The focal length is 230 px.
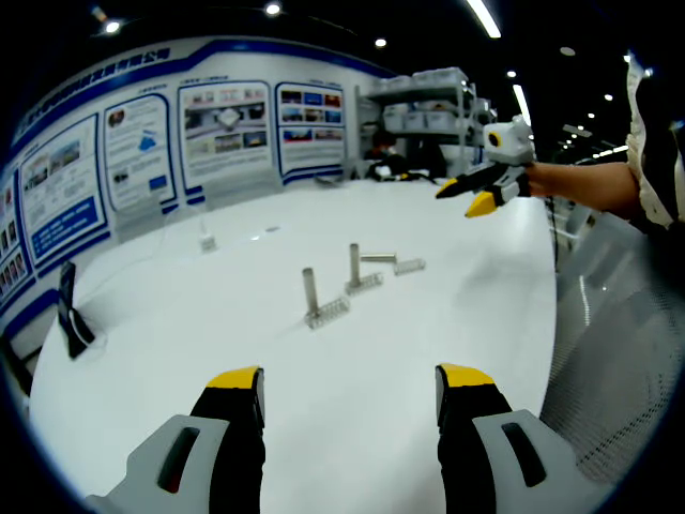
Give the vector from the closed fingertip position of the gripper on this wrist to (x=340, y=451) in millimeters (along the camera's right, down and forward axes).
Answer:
(-7, 70, 0)

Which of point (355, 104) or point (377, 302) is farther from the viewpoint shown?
point (355, 104)

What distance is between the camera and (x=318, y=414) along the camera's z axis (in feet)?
0.471

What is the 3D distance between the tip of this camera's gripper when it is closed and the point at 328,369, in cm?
8.0

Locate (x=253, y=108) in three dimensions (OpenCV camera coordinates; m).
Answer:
(-0.905, -1.507, 1.714)

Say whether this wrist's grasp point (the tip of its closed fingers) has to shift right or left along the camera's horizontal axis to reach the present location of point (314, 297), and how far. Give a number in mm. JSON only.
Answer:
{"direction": "left", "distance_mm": 37}

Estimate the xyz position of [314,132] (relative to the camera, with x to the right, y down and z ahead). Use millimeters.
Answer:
(-357, -1479, 2258)

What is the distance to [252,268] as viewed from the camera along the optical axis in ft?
1.191

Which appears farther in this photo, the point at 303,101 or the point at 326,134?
the point at 326,134

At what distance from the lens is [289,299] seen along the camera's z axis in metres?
0.283

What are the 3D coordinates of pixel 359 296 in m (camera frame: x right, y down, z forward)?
(0.017, 0.042, 0.284)

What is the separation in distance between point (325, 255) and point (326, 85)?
271.0 centimetres

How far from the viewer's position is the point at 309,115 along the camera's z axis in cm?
213.5

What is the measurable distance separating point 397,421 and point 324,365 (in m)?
0.082

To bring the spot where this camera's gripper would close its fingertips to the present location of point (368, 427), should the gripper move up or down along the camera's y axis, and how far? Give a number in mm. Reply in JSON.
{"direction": "down", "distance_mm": 60}

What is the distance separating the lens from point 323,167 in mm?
2511

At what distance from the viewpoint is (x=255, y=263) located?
1.240 feet

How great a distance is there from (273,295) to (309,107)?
8.392ft

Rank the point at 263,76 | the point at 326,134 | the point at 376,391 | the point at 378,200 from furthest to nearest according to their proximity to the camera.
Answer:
the point at 326,134 → the point at 263,76 → the point at 378,200 → the point at 376,391

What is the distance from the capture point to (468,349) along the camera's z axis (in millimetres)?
188

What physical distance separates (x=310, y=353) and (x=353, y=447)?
0.100 meters

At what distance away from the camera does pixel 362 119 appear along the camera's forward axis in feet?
8.548

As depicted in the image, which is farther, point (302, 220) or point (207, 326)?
point (302, 220)

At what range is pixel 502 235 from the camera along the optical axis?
0.463 metres

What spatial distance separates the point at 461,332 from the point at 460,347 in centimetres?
2.3

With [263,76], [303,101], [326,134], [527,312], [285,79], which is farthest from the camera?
[326,134]

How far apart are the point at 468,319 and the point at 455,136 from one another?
251.9cm
